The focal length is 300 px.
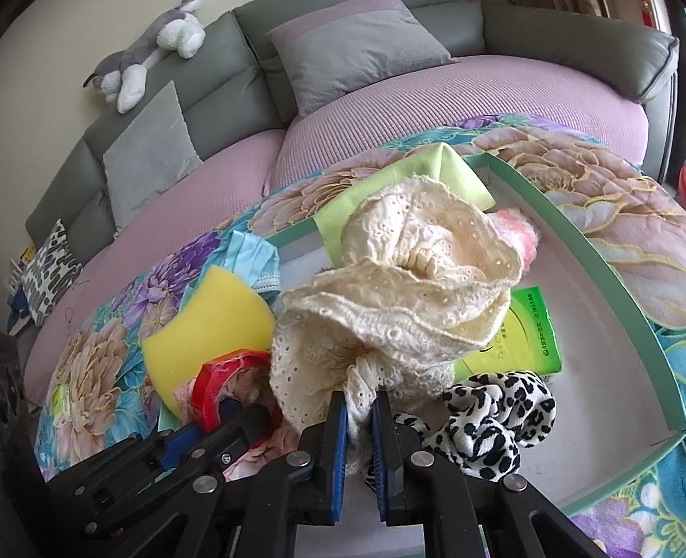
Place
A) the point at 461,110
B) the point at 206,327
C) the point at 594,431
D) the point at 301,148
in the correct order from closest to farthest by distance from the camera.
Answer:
the point at 594,431 < the point at 206,327 < the point at 461,110 < the point at 301,148

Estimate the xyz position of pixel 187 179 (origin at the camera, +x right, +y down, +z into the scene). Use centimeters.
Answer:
(-41.9, -28.2, 71.6)

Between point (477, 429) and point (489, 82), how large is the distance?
574 mm

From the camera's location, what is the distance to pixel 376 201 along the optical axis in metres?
0.13

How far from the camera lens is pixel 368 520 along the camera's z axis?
0.11m

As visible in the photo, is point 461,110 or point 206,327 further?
point 461,110

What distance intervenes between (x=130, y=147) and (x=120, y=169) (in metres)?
0.08

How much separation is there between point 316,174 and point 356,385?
0.33 metres

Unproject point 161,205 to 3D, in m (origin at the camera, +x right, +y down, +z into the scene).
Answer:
(-0.465, -0.203, 0.665)

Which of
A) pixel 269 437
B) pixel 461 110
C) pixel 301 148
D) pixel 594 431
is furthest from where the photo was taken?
pixel 301 148

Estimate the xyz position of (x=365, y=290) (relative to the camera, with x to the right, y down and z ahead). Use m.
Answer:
(0.008, 0.004, 0.105)

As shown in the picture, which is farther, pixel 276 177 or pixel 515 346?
pixel 276 177

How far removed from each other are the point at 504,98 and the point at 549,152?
229 mm

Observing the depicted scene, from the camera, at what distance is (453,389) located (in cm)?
10.0

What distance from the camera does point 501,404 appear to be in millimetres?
90

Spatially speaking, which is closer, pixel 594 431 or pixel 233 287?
pixel 594 431

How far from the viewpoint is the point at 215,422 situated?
0.13 metres

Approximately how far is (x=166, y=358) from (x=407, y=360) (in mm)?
162

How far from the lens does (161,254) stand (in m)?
0.47

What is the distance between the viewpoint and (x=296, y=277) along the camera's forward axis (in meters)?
0.24

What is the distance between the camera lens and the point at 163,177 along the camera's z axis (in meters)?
0.75

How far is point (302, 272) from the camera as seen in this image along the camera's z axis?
244 mm

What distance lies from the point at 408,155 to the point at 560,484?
12.69 inches
